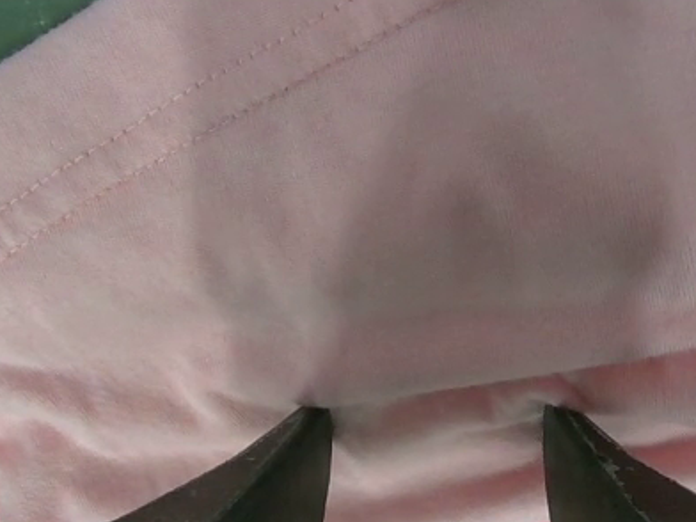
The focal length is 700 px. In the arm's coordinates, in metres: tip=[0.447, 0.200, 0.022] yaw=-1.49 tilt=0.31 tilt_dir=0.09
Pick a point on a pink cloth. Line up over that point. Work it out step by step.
Pink cloth: pixel (430, 164)
Going straight down, the gripper lands at: (435, 414)
Offset right in the image ≈ 0.000 m
Offset up in the image ≈ 0.057 m
Image right, in the arm's axes = (cos(yaw), sin(yaw)) = (cos(-1.49), sin(-1.49)) = (0.081, -0.997)
Image up, in the arm's axes = (-sin(yaw), cos(yaw)) = (0.997, 0.081)
Move = offset right × image right + offset up × image up = 0.000 × (0.081, -0.997) + 0.057 × (0.997, 0.081) = (0.057, 0.005) m
Goal = tip + move = (0.447, 0.200) + (0.057, 0.005) = (0.504, 0.205) m
Distance to move = √(0.057² + 0.005²) = 0.057 m
Lined up already (within 0.02 m)? 0.057 ≥ 0.02, so no
